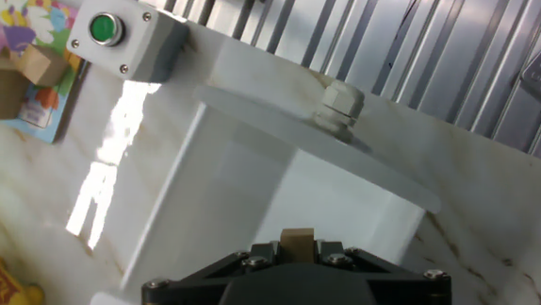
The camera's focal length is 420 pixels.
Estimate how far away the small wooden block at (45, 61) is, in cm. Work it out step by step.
Actual span ≈ 3.9 cm
Edge pixels: (31, 81), (53, 50)
Apparent span = √((53 − 31)² + (81 − 50)²) = 38 px
Distance = focal length × actual span / apparent span = 420 × 3.9 / 38 = 43.1 cm
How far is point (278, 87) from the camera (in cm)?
44.8
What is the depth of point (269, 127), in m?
0.27
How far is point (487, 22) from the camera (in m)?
0.42
